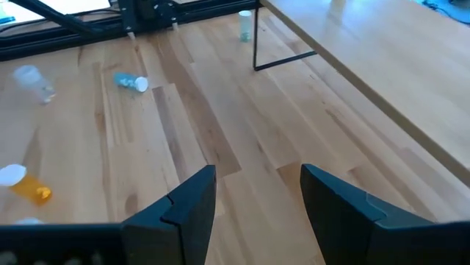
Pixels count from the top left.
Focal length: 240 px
the orange bottle at (22, 182) in-plane end effector correction (m)	0.264 left and 0.095 down
remaining TCP advance to the white cap at (13, 171) (m)	0.142
gripper lateral delta to the light blue bottle at (136, 83) (m)	0.202 left
